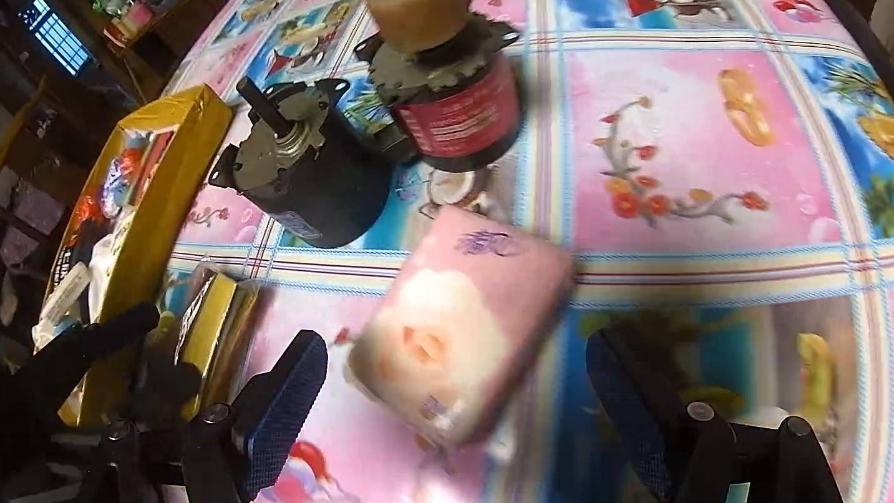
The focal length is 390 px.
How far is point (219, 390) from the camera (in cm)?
15.4
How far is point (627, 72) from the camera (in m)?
0.176
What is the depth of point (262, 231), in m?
0.202
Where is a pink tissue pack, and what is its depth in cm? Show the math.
Position in the image: (456, 327)
Edges: (399, 416), (521, 230)
Size in the image = √((521 − 399)² + (416 − 230)²) = 222 px
Actual size ≈ 7.5 cm
Distance = focal length × actual size / size in the image = 390 × 7.5 / 222 = 13.2 cm
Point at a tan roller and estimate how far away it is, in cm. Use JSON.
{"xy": [418, 12], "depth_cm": 10.8}
